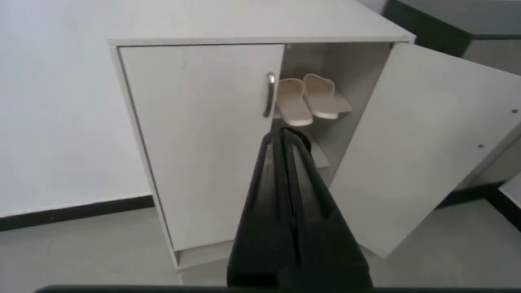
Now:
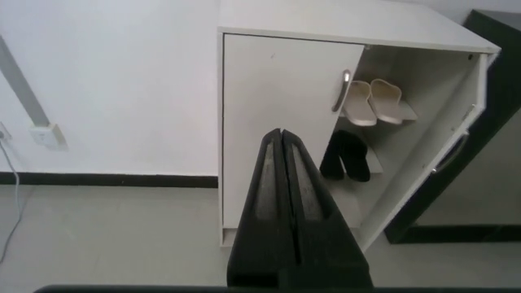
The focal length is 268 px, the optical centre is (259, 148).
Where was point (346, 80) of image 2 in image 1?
[272, 82]
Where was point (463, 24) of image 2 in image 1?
[382, 13]
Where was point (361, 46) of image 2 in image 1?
[281, 46]
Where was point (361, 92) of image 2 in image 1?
[295, 89]
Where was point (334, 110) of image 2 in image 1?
[265, 115]
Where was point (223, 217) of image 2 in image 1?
[171, 239]
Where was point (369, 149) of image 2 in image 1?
[314, 144]
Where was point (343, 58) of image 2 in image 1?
[264, 59]
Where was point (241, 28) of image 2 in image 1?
[137, 39]
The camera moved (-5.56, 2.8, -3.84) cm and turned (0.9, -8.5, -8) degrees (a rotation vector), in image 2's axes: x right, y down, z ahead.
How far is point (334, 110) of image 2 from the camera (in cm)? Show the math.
Same point in image 1: (265, 115)
Lens distortion: small
Without the rotation = (265, 115) rotated by (-0.9, 8.5, 8) degrees = (309, 123)
Shift in x = 309 - 334 = -25 px
Pixels from centre = 309 - 259 = 50 px
Depth = (focal length * move right - pixels from centre * move ahead) / shift = (268 * (-5.56) - 50 * (-3.84)) / (-25) = (-1490.08 - (-192)) / (-25) = -1298.08 / (-25) = 51.9 cm
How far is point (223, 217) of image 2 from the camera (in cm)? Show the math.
Same point in image 1: (171, 239)
Lens distortion: small
Without the rotation = (171, 239) rotated by (-0.9, 8.5, 8) degrees = (201, 230)
Shift in x = 201 - 223 = -22 px
Pixels from centre = 201 - 259 = -58 px
Depth = (focal length * move right - pixels from centre * move ahead) / shift = (268 * (-5.56) - (-58) * (-3.84)) / (-22) = (-1490.08 - 222.72) / (-22) = -1712.8 / (-22) = 77.9 cm
